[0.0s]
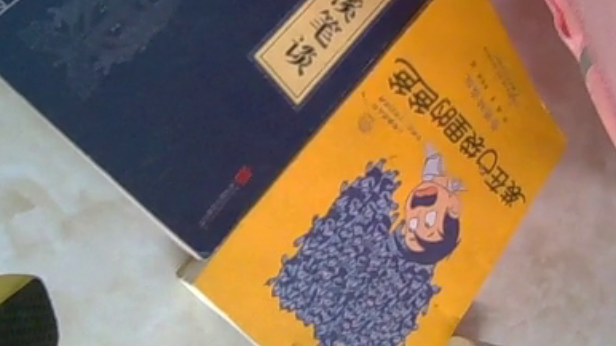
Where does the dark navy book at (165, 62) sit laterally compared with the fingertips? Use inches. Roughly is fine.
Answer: 3 left
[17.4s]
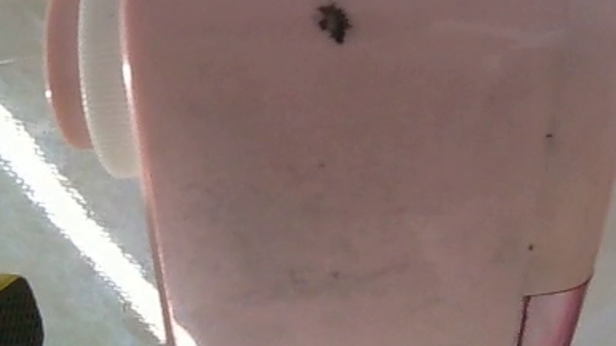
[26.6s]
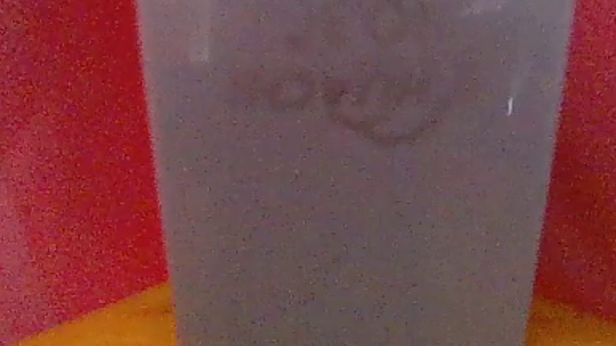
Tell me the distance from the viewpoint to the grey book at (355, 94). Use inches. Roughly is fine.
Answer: 2
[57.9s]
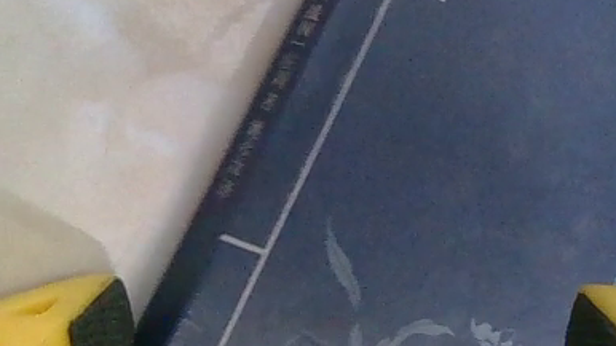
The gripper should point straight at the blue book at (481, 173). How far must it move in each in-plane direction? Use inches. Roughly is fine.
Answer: 1 right, 0 up
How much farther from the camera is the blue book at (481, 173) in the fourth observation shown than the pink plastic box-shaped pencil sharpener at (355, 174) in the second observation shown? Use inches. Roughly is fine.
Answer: 2
